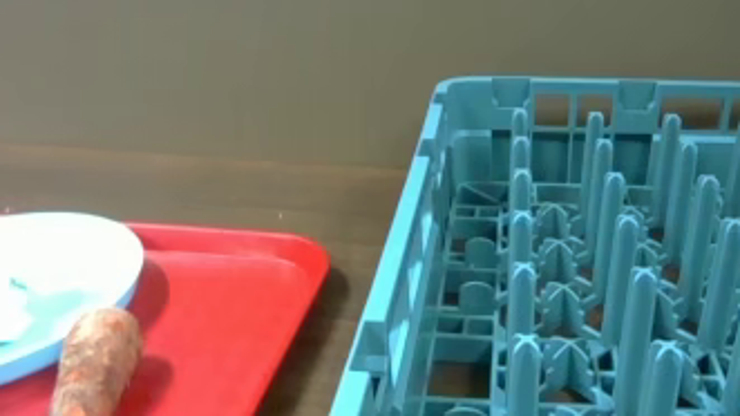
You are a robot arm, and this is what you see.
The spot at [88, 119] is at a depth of 71.6 cm.
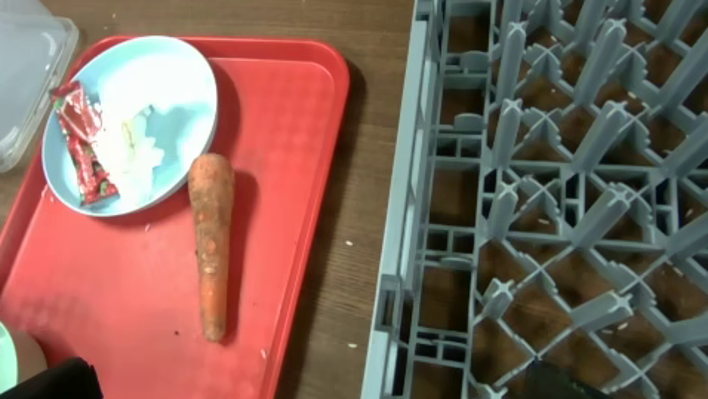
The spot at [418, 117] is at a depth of 29.1 cm.
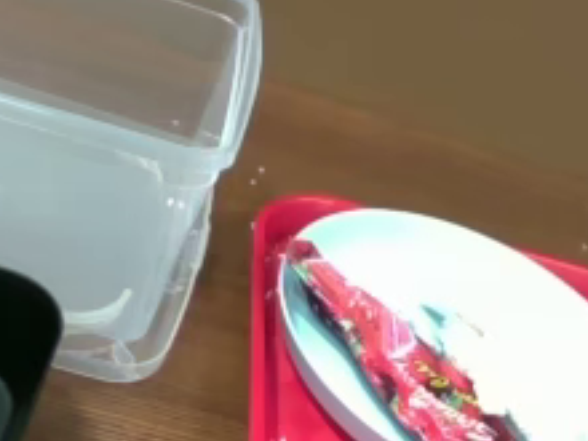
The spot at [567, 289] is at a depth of 45.9 cm.
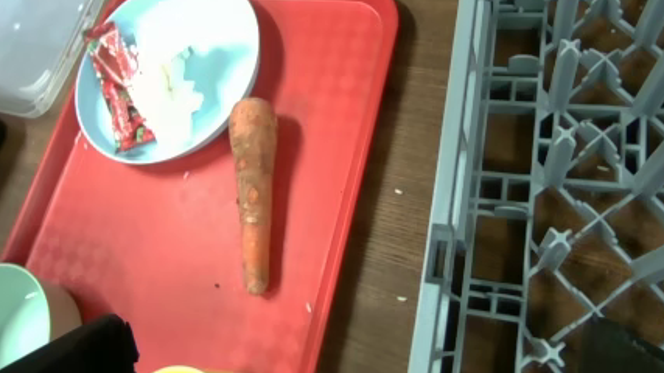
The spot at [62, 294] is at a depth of 41.1 cm.
